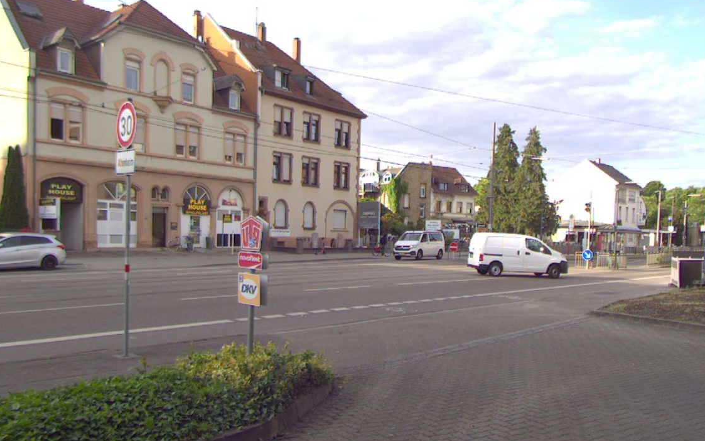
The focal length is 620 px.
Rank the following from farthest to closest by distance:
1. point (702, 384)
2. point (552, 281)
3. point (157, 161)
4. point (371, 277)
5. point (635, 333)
point (157, 161), point (552, 281), point (371, 277), point (635, 333), point (702, 384)

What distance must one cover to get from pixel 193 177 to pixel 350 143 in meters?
17.0

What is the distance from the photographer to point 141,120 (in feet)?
124

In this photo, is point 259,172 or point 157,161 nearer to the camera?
point 157,161

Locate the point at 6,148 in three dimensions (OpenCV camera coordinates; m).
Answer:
(-17.81, -3.55, 31.50)

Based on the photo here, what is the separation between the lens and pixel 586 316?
43.3 feet

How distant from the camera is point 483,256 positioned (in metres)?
27.5

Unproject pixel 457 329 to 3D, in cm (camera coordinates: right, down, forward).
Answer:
(194, 195, 1147)

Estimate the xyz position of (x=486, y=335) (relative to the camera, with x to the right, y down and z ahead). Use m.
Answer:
(2.28, 1.90, 10.57)

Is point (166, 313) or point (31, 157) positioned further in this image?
point (31, 157)

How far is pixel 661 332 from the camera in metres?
10.8

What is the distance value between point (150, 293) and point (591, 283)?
16686mm

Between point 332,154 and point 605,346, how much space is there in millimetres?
43202

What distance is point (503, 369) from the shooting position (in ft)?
26.0

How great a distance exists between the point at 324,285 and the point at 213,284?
3341 millimetres

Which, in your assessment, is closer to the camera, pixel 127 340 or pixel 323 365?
pixel 323 365

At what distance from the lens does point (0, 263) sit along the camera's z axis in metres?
24.6

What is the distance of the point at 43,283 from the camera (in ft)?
55.6

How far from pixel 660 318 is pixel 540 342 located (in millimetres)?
3659

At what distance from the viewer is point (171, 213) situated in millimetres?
39348

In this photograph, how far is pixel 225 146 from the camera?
4302 centimetres

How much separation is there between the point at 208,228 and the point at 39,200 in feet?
38.1

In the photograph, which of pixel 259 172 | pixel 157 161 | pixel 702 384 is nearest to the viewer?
pixel 702 384
